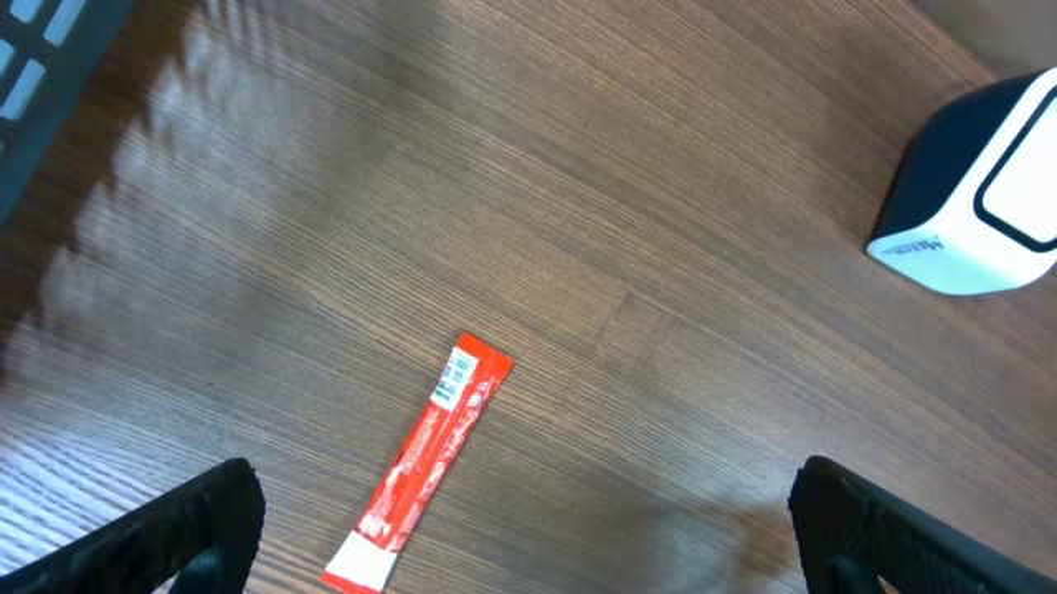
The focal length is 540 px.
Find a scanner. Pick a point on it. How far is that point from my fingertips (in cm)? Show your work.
Where the fingertips would meet: at (524, 488), depth ≈ 9.5 cm
Scanner: at (975, 188), depth ≈ 30.7 cm
Forward = object depth − fingertip depth = 30.7 − 9.5 = 21.2 cm
Right of the fingertips ≈ 25.9 cm
Down from the fingertips ≈ -9.7 cm
Distance = √(forward² + right² + down²) = √(21.2² + 25.9² + (-9.7)²) = 34.8 cm
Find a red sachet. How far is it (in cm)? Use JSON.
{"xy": [426, 462], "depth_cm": 30.7}
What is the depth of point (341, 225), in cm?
29.8
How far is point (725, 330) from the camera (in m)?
0.350
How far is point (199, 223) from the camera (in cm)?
28.3
